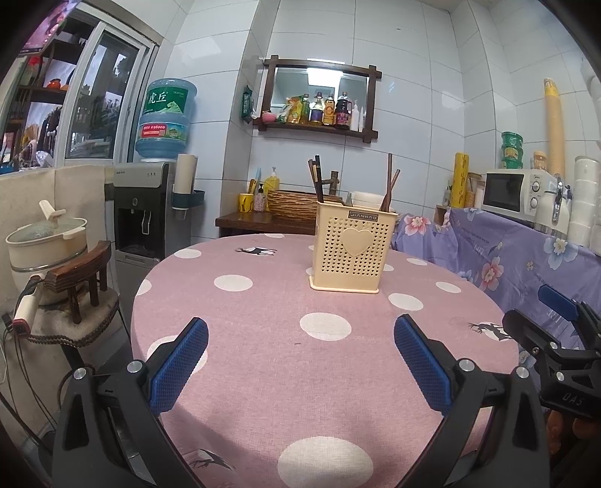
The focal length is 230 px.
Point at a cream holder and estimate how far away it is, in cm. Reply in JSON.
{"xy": [351, 249], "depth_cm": 39.0}
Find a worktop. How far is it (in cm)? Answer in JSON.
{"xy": [262, 356], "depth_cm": 23.2}
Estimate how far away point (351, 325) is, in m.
0.311
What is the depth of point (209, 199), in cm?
105.2
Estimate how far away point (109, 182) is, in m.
0.745
